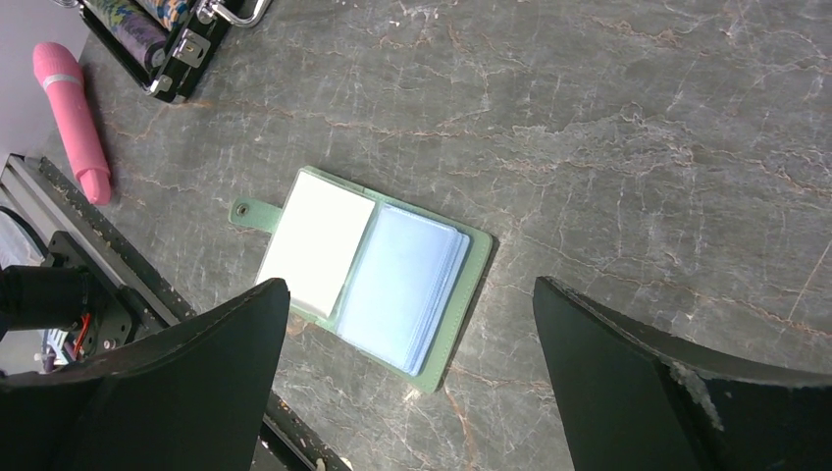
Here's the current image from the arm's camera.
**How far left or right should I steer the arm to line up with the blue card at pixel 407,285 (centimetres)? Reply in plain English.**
For the blue card at pixel 407,285: 0.3 cm left.

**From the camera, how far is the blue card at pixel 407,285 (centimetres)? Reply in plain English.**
Maybe 26.8 cm.

